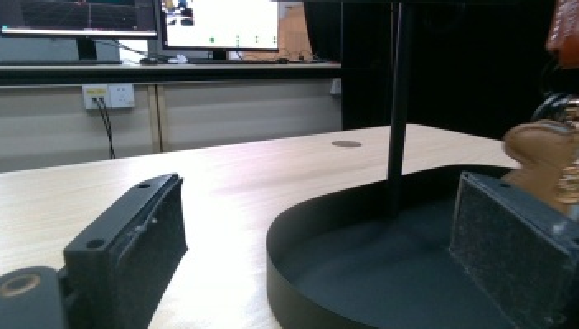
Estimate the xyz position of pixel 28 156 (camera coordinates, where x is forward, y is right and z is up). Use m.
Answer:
(1.218, -0.904, 0.029)

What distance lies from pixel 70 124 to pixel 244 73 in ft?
2.17

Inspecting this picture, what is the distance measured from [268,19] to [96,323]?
1.93 metres

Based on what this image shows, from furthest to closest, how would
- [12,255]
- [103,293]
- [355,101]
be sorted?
[355,101] → [12,255] → [103,293]

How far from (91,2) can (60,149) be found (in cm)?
66.9

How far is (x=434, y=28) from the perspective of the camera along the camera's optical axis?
120.2 centimetres

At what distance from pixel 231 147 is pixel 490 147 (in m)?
0.42

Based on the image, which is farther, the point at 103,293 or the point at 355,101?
the point at 355,101

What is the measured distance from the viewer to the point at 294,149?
1.770 ft

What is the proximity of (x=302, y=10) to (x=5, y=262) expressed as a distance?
1.95 metres

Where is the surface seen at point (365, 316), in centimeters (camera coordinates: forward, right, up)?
(19.0, 4.1, -8.1)

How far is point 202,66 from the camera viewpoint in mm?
1376

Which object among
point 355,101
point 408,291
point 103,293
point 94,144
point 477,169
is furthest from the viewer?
point 355,101

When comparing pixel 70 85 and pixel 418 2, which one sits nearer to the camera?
pixel 418 2

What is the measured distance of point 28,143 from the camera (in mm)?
1208

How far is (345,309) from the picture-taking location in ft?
0.64

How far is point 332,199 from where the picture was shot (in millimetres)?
277

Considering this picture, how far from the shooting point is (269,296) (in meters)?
0.20

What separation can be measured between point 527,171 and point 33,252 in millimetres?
318

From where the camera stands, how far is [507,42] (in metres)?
1.04

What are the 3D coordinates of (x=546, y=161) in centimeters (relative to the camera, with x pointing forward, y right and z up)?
(17.6, 12.6, 0.2)

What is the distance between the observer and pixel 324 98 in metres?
1.73

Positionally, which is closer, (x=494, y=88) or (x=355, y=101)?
(x=494, y=88)
